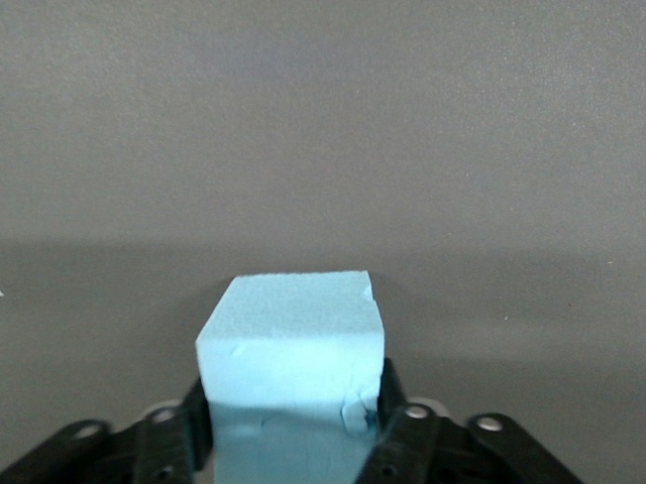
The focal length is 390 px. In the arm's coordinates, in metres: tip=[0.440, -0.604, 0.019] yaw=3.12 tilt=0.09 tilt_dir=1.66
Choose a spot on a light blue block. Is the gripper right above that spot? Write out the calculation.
Light blue block: at (290, 343)
Where the gripper would land: (301, 394)
Error right in the image ≈ -0.001 m
Error up in the image ≈ 0.036 m
Image right, in the arm's axes = (cos(yaw), sin(yaw)) = (cos(3.12), sin(3.12)) = (-1.000, 0.022)
Image up, in the arm's axes = (-sin(yaw), cos(yaw)) = (-0.022, -1.000)
Move = error right × image right + error up × image up = -0.001 × (-1.000, 0.022) + 0.036 × (-0.022, -1.000) = (0.000, -0.036) m
Goal = tip + move = (0.440, -0.604) + (0.000, -0.036) = (0.440, -0.640) m
Distance to move = √(0.000² + (-0.036)²) = 0.036 m
Lined up (within 0.02 m)? 0.036 ≥ 0.02, so no
